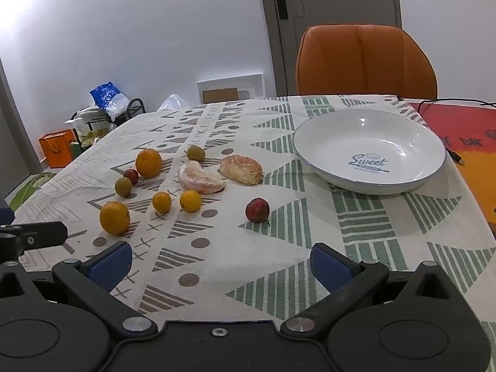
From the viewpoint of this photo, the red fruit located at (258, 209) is 0.28 metres away.
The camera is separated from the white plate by 0.35 metres.
